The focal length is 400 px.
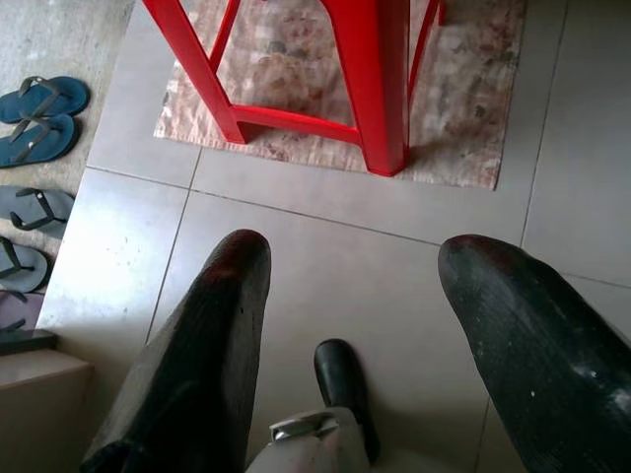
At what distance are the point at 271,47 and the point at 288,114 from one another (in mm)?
242

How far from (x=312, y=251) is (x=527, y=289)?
24.67 inches

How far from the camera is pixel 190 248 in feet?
2.416

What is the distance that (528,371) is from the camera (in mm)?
68

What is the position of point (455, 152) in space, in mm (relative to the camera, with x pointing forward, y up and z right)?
(669, 140, 231)

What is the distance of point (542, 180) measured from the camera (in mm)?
643

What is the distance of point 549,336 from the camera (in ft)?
0.205

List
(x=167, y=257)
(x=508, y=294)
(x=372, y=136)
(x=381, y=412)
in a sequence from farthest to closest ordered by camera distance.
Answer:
(x=167, y=257) > (x=381, y=412) > (x=372, y=136) > (x=508, y=294)

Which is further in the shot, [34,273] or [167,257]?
[34,273]

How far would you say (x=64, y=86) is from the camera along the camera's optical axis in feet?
2.911

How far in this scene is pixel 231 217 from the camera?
728mm

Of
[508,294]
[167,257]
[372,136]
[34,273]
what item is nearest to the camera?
[508,294]

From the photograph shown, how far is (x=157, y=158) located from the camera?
76.9 cm

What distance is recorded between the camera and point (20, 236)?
0.869 metres

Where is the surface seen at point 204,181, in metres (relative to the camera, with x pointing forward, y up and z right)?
(0.745, 0.100, -0.208)

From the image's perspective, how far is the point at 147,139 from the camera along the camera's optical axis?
77.8 centimetres

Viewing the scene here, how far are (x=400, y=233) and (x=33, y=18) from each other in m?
0.982

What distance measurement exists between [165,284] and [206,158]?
9.68 inches

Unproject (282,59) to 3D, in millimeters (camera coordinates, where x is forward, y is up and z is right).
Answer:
(746, 329, -64)

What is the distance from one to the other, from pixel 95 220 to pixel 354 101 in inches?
22.62

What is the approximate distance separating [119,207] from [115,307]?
0.191 metres

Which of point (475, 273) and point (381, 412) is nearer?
point (475, 273)

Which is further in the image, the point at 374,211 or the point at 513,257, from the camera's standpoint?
the point at 374,211
